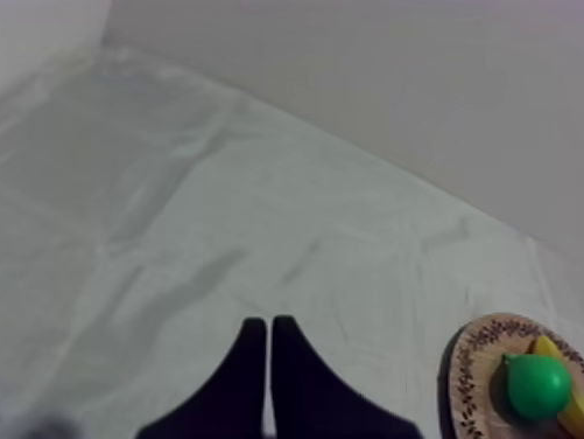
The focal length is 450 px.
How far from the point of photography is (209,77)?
65.9 centimetres

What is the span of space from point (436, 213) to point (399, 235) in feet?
0.379

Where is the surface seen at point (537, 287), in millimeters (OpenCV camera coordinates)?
(365, 99, 590)

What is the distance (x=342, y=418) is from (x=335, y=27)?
24.42 inches

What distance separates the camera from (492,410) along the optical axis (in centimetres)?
36.2

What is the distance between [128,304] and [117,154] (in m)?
0.201

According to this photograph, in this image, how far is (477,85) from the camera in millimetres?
611

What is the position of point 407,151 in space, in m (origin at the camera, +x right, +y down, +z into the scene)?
(0.178, -0.104, 0.674)

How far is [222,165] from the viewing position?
20.07 inches

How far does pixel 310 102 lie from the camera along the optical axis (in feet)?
2.174

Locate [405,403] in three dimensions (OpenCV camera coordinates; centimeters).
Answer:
(9.7, 15.3, 34.8)

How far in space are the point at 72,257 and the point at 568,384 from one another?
0.469 metres

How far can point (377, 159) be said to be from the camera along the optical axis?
2.216 ft

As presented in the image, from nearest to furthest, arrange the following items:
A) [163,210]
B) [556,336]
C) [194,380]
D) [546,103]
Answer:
1. [194,380]
2. [163,210]
3. [556,336]
4. [546,103]

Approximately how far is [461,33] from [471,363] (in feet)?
1.478

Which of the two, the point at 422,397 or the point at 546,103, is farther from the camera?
the point at 546,103

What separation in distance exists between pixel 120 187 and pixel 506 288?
492mm

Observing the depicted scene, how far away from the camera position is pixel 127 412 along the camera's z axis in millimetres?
261

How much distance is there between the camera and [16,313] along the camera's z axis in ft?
0.921

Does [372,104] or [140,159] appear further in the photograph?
[372,104]

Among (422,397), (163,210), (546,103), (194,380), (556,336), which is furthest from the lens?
(546,103)

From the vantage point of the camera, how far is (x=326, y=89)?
65.0 cm

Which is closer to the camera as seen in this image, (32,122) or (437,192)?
(32,122)
